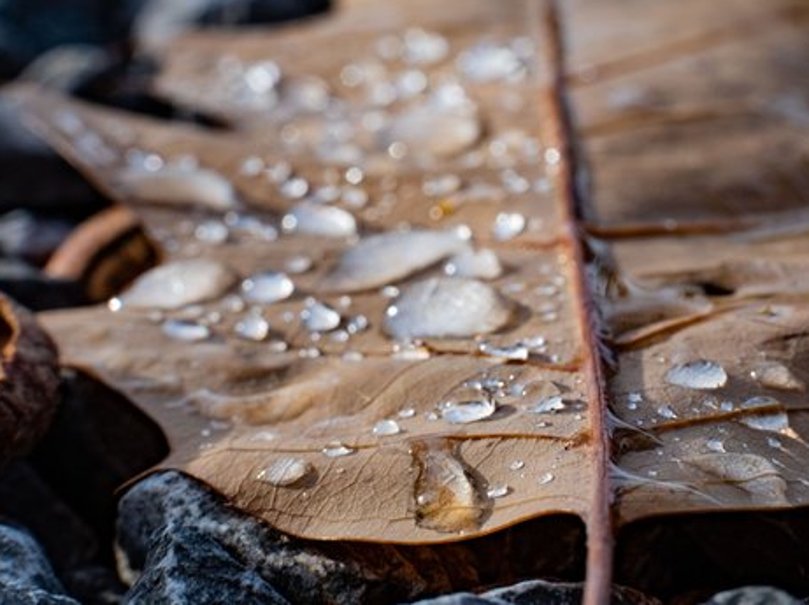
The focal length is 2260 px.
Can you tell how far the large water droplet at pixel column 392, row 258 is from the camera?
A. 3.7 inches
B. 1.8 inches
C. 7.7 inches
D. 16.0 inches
C
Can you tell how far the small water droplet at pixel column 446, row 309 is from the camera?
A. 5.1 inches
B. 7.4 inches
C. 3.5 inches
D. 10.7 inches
B
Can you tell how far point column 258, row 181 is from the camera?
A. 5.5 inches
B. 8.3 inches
B
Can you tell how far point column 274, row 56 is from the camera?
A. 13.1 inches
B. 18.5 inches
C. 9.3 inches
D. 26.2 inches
C
